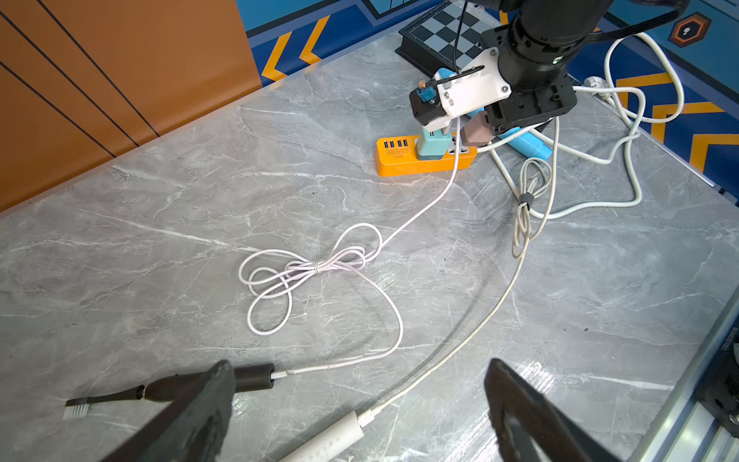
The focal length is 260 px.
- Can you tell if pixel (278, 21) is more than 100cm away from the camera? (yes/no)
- No
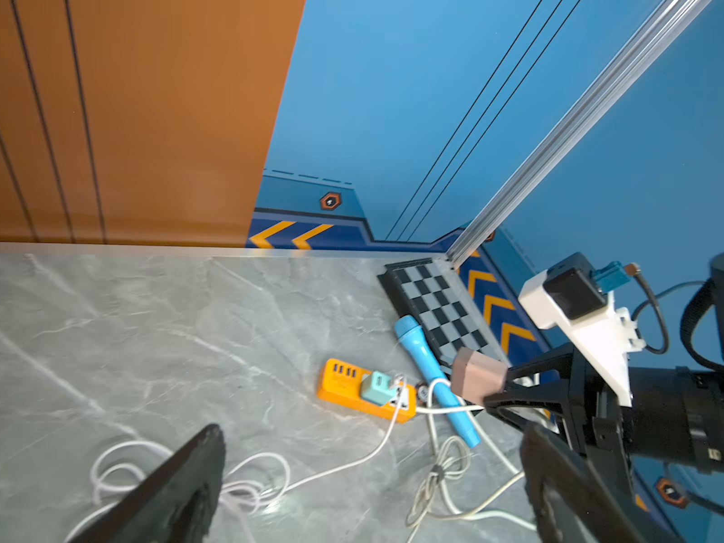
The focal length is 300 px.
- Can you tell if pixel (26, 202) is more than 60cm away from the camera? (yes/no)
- No
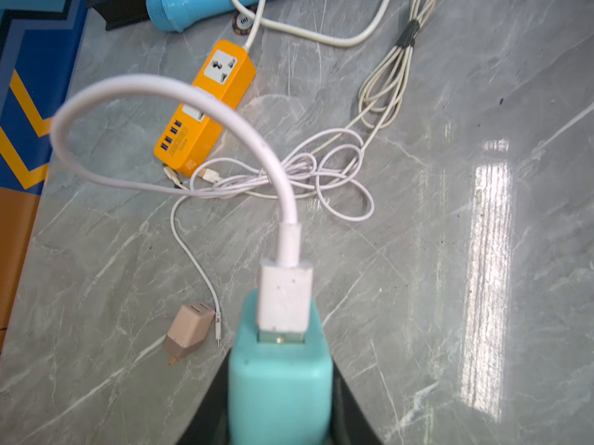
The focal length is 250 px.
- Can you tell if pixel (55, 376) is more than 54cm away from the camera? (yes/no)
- No
